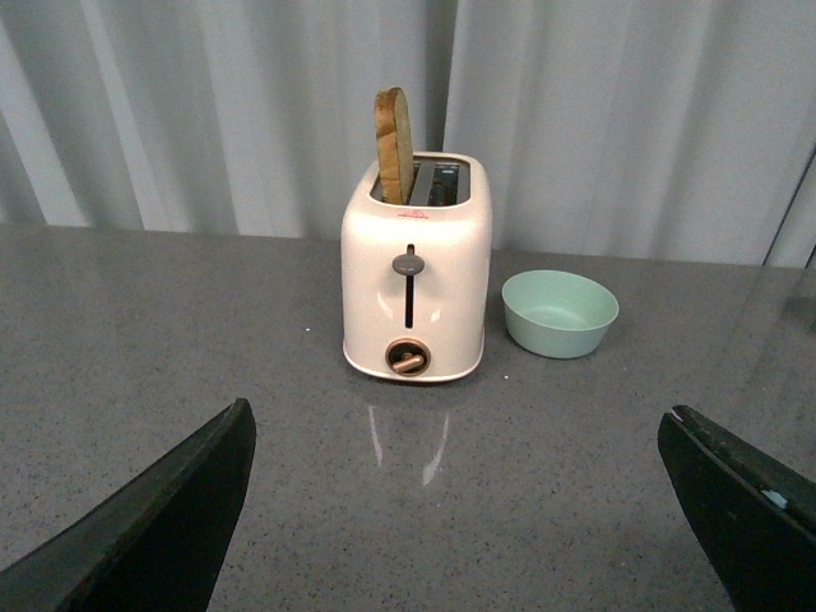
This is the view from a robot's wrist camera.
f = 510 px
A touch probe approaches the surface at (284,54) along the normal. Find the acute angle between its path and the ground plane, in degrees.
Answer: 5
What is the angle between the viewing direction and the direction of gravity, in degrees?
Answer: 59
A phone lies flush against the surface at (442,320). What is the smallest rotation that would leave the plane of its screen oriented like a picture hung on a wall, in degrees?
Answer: 1
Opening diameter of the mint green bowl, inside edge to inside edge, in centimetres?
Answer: 12.0
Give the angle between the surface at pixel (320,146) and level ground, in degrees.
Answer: 87
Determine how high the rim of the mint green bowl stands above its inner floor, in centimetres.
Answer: 4.2
